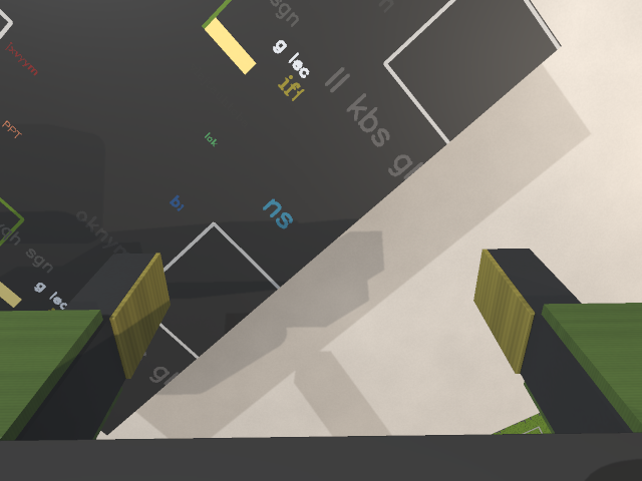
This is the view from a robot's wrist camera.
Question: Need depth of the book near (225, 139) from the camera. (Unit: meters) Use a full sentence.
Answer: From the viewpoint of this photo, the book near (225, 139) is 0.147 meters away.

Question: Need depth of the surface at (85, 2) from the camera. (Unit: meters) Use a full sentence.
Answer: From the viewpoint of this photo, the surface at (85, 2) is 0.135 meters away.

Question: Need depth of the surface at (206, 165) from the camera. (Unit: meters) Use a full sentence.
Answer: From the viewpoint of this photo, the surface at (206, 165) is 0.149 meters away.

